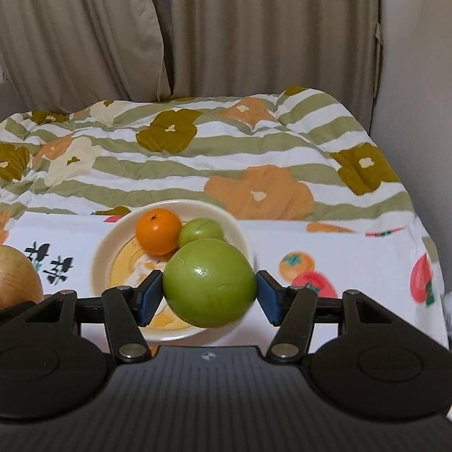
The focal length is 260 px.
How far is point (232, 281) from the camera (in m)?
0.12
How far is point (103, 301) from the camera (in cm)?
8.8
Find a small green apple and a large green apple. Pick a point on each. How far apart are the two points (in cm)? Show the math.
Small green apple: at (199, 228), depth ≈ 30.1 cm
Large green apple: at (208, 278), depth ≈ 12.0 cm
Gap across the image ≈ 1.8 cm
Depth gap = 30.1 - 12.0 = 18.1 cm
Total distance = √(gap across the image² + depth gap²) = √(1.8² + 18.1²) = 18.2 cm
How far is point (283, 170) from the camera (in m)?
0.71
